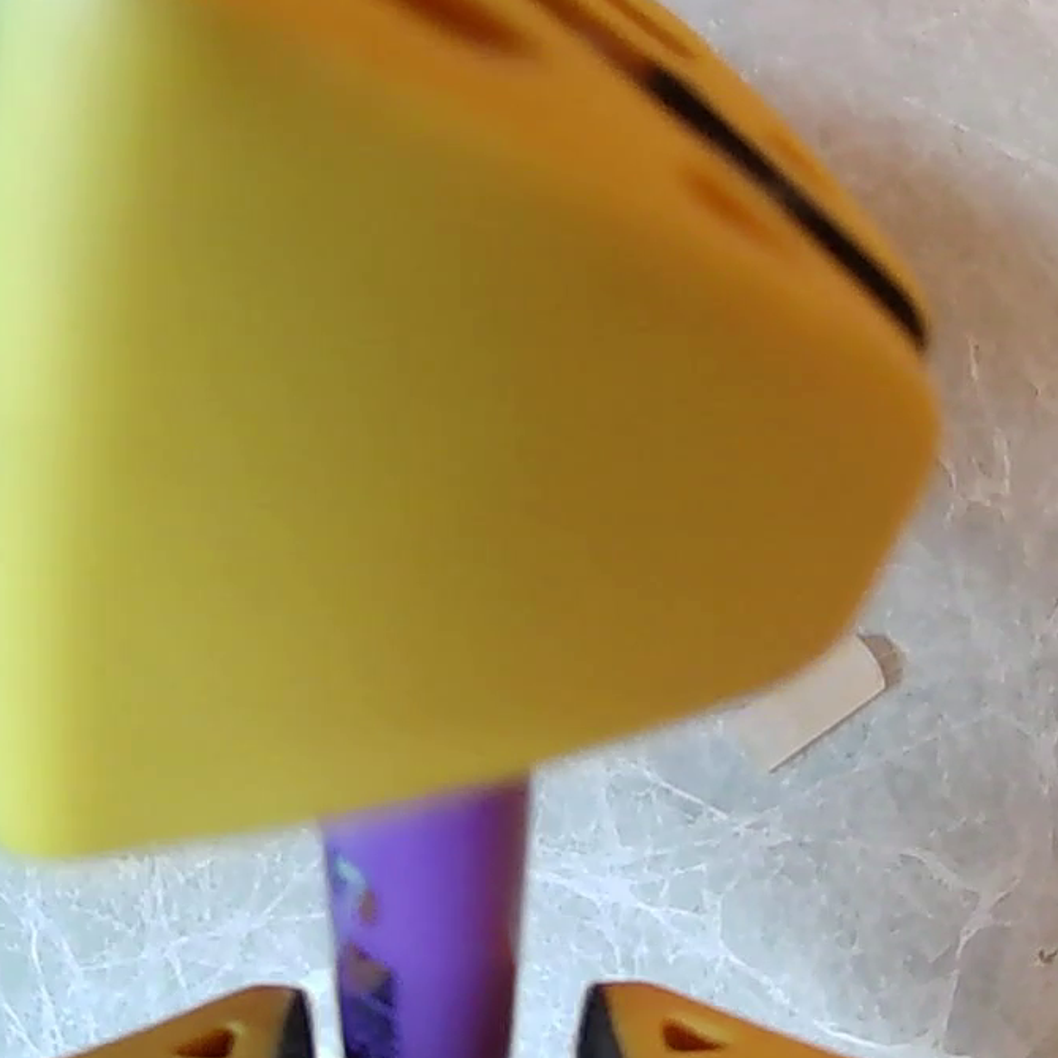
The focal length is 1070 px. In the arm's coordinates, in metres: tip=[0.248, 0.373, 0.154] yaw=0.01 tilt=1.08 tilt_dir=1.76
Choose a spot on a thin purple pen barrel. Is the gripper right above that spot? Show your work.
Thin purple pen barrel: pixel (427, 880)
Going straight down, the gripper lands at: (446, 1003)
Error right in the image ≈ 0.008 m
Error up in the image ≈ 0.006 m
Image right, in the arm's axes = (cos(yaw), sin(yaw)) = (cos(0.01), sin(0.01)) = (1.000, 0.010)
Image up, in the arm's axes = (-sin(yaw), cos(yaw)) = (-0.010, 1.000)
Move = error right · image right + error up · image up = 0.008 · (1.000, 0.010) + 0.006 · (-0.010, 1.000) = (0.008, 0.006) m
New position = tip + move = (0.248, 0.373) + (0.008, 0.006) = (0.256, 0.379) m
Length of the move = √(0.008² + 0.006²) = 0.010 m
Lined up (within 0.02 m)? 0.010 < 0.02, so yes
